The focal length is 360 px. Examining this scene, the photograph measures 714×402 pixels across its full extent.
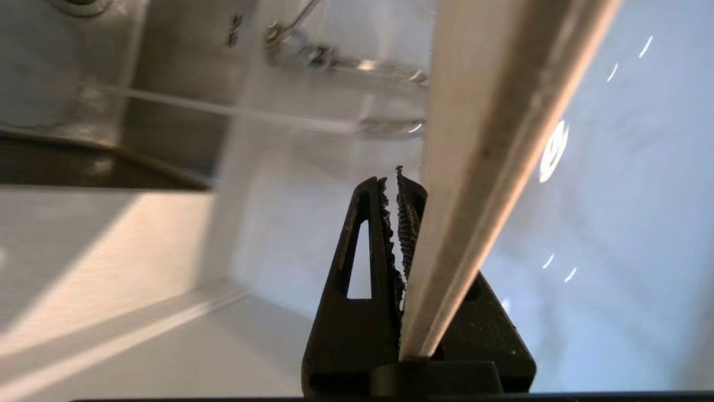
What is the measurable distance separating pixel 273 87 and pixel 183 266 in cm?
33.6

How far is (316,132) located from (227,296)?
12.72 inches

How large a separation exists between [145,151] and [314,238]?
0.32 m

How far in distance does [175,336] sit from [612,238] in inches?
23.29

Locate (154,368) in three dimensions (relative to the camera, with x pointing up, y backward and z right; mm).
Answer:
(-179, -393, -222)

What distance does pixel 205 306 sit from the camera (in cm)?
54.5

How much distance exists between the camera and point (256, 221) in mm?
672

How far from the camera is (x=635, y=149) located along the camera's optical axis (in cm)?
53.3

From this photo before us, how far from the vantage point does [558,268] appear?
49.0 centimetres

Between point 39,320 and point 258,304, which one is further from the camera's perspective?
point 258,304

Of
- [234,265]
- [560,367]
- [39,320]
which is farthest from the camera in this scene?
[234,265]

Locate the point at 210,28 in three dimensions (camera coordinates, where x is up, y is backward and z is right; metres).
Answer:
(0.288, -0.583, -0.240)

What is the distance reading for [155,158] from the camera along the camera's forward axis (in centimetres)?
60.5

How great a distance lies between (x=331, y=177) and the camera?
65.1 centimetres

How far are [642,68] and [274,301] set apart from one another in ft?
2.31

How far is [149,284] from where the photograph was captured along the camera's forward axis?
0.48 metres

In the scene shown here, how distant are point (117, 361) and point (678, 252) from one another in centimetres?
68.9

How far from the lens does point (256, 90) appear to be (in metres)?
0.60

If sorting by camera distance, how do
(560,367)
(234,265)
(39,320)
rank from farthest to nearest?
(234,265), (560,367), (39,320)

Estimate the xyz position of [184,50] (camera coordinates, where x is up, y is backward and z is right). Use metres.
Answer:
(0.254, -0.590, -0.285)

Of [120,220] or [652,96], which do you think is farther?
[652,96]

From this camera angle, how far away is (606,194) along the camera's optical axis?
50.7cm
